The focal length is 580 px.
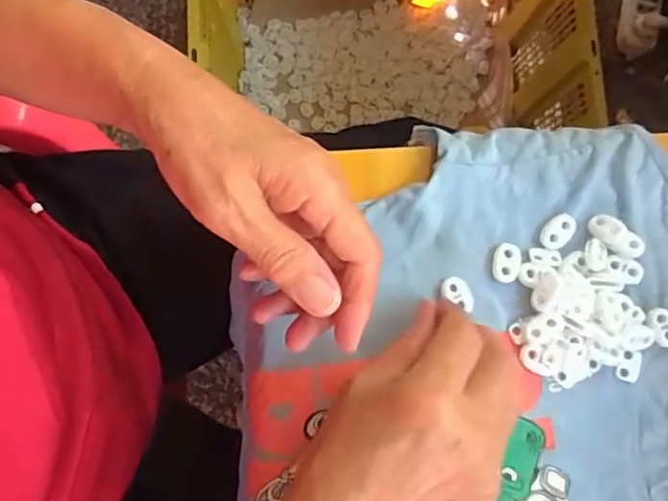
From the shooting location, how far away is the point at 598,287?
12.91 inches

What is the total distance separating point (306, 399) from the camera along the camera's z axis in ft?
1.056

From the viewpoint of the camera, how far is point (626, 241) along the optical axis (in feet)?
1.096

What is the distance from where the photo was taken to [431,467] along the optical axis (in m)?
0.249

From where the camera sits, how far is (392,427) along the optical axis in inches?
9.84

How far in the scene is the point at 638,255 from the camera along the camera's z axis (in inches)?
13.22

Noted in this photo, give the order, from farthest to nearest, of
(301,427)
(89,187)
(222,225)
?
(89,187) > (301,427) > (222,225)

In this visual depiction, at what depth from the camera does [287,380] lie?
0.324 metres

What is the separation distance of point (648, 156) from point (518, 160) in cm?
7.8

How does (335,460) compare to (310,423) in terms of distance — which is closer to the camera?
(335,460)

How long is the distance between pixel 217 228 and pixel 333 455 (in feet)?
0.369

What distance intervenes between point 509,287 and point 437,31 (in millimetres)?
671

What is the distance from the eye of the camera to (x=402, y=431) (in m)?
0.248

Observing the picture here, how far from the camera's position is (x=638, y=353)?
1.089 feet

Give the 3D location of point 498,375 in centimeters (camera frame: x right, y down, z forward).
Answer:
(7.7, 5.9, 27.4)

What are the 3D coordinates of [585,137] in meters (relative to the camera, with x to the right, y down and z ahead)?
(0.152, -0.069, 0.353)

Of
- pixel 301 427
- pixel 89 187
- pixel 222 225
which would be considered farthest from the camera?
pixel 89 187

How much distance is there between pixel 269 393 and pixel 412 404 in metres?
0.103

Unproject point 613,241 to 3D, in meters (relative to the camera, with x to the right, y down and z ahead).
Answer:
(0.161, -0.005, 0.334)

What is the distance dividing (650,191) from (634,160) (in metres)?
0.021

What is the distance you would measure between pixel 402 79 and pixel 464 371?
28.18 inches

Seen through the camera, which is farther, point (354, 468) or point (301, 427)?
point (301, 427)

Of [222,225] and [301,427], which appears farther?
[301,427]
